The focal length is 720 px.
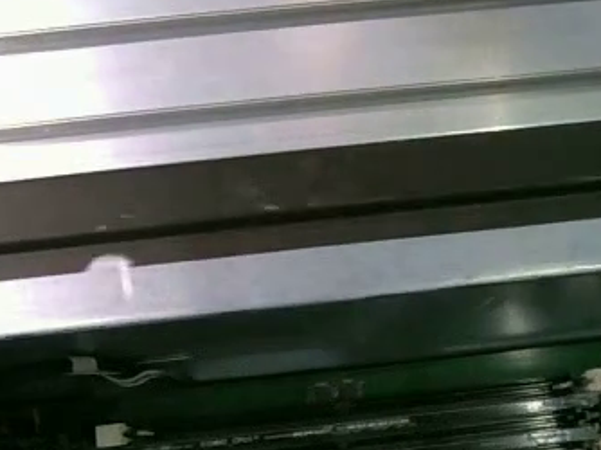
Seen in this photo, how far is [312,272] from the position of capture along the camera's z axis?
84 millimetres

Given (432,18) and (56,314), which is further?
(432,18)

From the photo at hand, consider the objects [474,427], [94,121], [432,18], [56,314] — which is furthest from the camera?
[432,18]

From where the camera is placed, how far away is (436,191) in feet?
0.284

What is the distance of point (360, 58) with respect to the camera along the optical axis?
0.289 metres

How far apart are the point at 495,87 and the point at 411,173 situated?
8.34 inches

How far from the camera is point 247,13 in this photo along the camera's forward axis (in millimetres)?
295

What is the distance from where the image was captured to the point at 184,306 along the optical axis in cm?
8.2

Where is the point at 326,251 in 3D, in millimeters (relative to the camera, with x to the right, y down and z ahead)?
(3, 3, 85)

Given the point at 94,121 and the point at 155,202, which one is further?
the point at 94,121

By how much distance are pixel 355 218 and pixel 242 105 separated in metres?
0.199

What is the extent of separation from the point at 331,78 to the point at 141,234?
8.31 inches

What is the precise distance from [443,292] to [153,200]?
0.036 metres

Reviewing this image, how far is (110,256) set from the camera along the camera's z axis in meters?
0.084

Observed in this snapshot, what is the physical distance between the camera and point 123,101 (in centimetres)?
27.7

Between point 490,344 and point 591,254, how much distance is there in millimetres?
147

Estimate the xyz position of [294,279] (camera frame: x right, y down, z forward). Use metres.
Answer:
(-0.001, 0.007, 0.084)

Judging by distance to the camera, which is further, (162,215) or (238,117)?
(238,117)

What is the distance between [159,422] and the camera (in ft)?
0.727

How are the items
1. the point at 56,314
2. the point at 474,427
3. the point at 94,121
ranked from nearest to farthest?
1. the point at 56,314
2. the point at 474,427
3. the point at 94,121

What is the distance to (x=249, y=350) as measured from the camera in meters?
0.206

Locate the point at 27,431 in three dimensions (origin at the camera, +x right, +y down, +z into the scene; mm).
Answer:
(-87, 66, 220)
